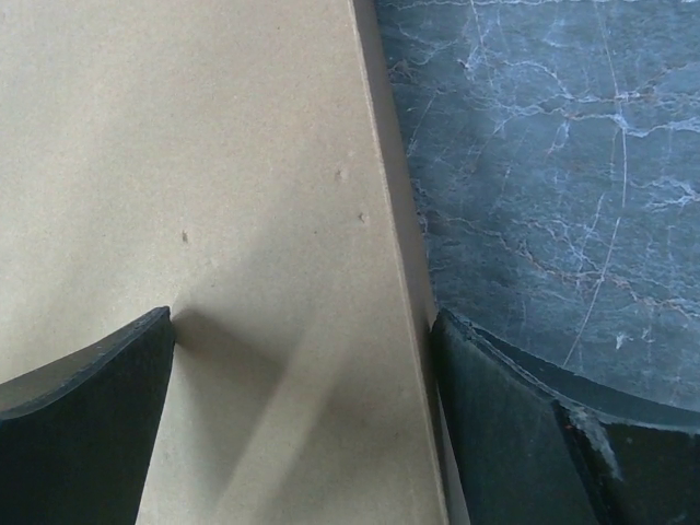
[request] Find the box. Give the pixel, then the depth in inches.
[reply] 174,164, 6.0 in
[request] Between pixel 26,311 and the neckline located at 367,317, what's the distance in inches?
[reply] not in frame
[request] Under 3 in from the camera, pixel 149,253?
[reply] no
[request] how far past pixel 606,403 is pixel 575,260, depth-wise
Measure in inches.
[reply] 3.5 in
